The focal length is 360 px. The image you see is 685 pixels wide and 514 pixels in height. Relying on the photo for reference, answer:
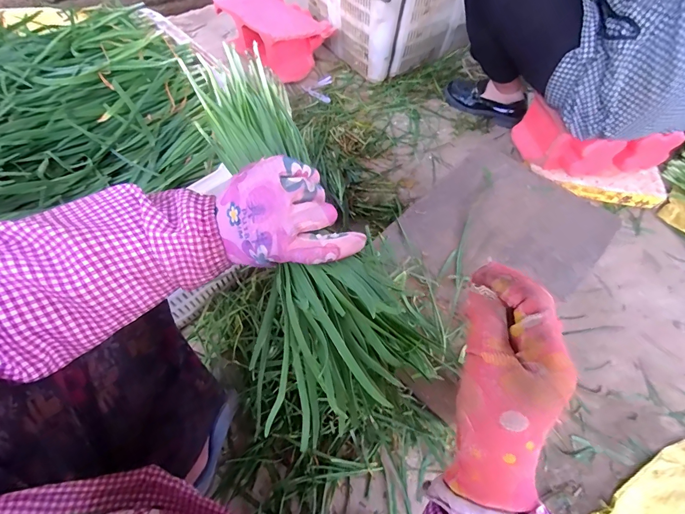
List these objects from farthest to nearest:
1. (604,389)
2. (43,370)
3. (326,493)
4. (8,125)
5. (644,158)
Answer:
(644,158)
(604,389)
(326,493)
(8,125)
(43,370)

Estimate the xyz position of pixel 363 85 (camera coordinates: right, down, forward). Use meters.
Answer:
(0.066, -0.551, 1.141)

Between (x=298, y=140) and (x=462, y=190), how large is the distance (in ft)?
1.283

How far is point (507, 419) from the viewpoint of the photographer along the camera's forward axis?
205 mm

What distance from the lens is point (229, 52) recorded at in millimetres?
325

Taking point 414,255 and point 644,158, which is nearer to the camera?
point 414,255

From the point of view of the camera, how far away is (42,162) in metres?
0.467

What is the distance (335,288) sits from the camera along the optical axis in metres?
0.291

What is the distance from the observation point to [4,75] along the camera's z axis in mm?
481

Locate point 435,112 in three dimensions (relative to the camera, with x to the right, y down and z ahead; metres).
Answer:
(0.284, -0.440, 1.080)

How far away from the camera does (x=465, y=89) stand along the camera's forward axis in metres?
1.120

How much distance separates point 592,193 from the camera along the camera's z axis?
0.893 m

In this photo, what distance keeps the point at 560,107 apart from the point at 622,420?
633mm

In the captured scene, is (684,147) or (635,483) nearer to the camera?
(635,483)

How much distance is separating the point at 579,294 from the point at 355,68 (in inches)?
37.04

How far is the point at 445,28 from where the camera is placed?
3.625 ft

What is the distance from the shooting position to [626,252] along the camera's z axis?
850mm

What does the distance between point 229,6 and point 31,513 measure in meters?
1.297

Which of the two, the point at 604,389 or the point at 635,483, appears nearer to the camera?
the point at 635,483

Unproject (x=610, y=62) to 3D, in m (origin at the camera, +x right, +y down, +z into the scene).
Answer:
(0.501, -0.363, 0.664)

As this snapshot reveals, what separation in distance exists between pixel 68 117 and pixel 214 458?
1.853 ft

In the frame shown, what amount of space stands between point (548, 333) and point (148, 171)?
0.524m

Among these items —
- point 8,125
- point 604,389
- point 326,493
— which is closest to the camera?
point 8,125
